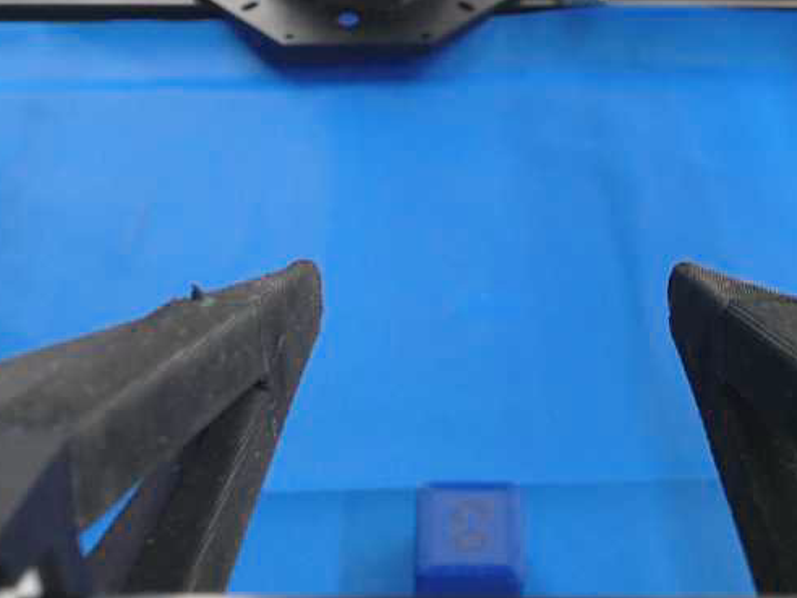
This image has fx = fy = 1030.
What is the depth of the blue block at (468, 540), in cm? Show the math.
Physical span ≈ 3.8 cm
Opposite edges: (417, 540), (522, 540)
Span in pixels = 522 - 417 = 105 px
Distance from the camera = focal length * physical span / span in pixels = 1030 * 3.8 / 105 = 37.3 cm
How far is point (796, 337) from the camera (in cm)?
11.9
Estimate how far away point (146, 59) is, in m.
0.60
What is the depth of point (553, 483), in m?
0.43
